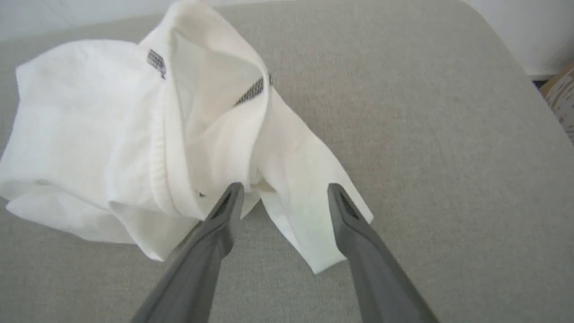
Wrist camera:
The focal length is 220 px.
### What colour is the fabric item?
The fabric item is white.

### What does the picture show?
A crumpled piece of fabric lies on a flat surface in front of two dark gripper fingers.

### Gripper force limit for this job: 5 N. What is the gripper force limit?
The gripper force limit is 5 N.

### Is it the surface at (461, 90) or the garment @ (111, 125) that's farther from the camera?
Looking at the surface at (461, 90) and the garment @ (111, 125), the one further back is the surface at (461, 90).

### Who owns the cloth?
Can't tell from the photo.

